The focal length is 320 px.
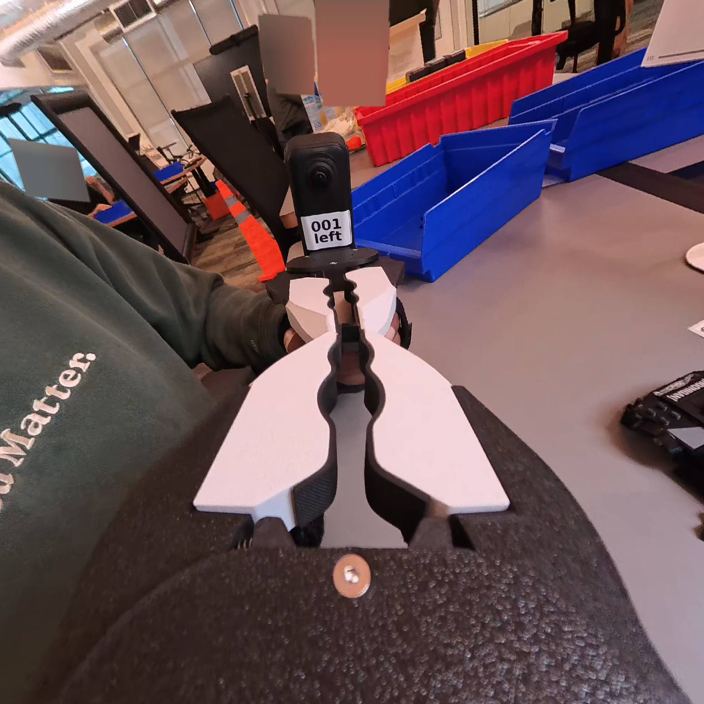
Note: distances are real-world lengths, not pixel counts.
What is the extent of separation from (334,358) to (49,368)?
0.220 metres

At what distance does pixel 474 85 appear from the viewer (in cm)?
65.1

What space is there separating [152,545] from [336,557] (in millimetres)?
34

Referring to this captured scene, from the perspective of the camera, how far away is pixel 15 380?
0.640 feet

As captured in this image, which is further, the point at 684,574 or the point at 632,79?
the point at 632,79

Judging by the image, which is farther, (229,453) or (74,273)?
(74,273)

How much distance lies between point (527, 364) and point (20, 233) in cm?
44.5

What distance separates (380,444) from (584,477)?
21.9 cm

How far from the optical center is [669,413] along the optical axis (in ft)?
0.670

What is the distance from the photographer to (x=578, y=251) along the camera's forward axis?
391mm

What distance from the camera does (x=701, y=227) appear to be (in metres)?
0.351

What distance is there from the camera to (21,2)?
3.565 m

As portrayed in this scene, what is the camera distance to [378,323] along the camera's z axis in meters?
0.160

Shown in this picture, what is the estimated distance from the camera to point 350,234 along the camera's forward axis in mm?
262

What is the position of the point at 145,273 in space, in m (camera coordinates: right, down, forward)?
(-0.234, -0.088, 0.357)

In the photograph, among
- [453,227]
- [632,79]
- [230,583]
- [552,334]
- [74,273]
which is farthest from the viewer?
[632,79]

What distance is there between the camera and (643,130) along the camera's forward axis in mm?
474

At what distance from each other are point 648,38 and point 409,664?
5920 millimetres

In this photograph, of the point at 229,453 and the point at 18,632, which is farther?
the point at 18,632

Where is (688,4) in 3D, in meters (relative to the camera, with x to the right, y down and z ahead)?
(0.256, -0.265, 0.244)

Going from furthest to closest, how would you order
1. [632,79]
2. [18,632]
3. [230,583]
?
[632,79] → [18,632] → [230,583]

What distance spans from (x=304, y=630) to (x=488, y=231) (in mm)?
525

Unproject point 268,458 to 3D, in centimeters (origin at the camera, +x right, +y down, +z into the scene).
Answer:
(-1.9, 2.5, 7.3)
